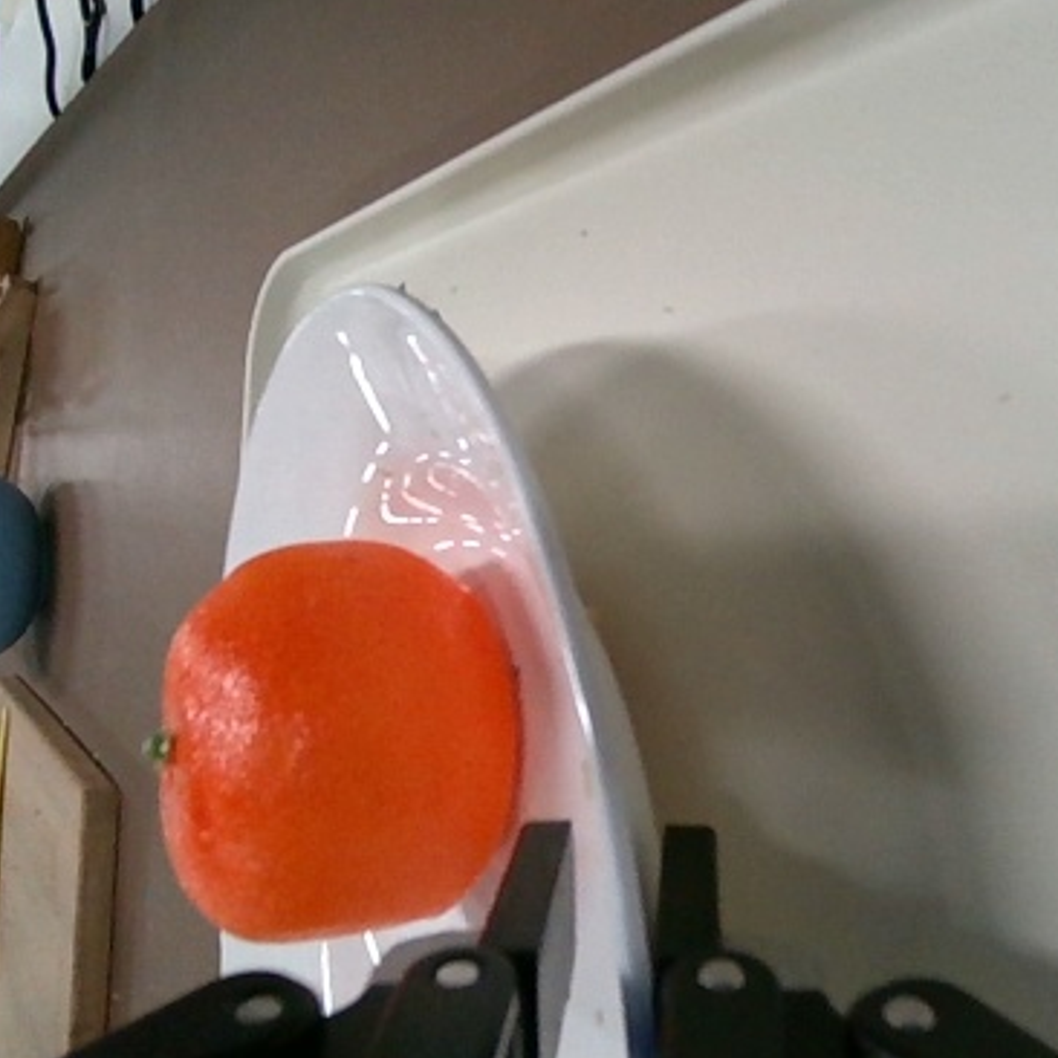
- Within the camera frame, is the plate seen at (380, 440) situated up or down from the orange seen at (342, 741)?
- up
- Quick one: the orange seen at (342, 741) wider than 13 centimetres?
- no
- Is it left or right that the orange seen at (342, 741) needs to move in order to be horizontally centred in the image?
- right
